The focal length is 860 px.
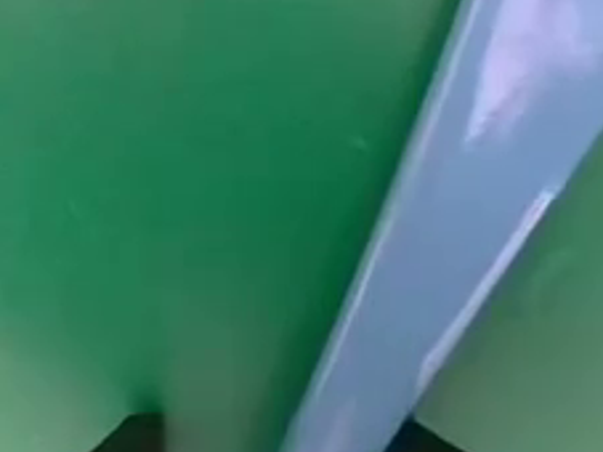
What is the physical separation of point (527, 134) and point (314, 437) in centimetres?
4.1

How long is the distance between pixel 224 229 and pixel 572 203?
38 mm

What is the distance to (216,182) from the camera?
0.094m

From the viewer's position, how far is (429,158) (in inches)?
3.63

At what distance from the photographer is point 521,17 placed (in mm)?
89

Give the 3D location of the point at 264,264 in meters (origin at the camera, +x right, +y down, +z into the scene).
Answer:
(-0.005, 0.004, 0.097)

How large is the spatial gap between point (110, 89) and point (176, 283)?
23 mm

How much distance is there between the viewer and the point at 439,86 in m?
0.091

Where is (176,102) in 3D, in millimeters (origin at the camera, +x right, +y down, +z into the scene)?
(-13, -13, 90)

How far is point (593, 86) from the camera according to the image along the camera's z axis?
92 millimetres

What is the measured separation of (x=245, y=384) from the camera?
102 millimetres

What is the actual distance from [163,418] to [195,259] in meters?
0.021

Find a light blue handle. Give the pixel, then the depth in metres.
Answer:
[500,134], 0.092 metres

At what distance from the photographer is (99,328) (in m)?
0.098

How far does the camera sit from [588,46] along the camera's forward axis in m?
0.091
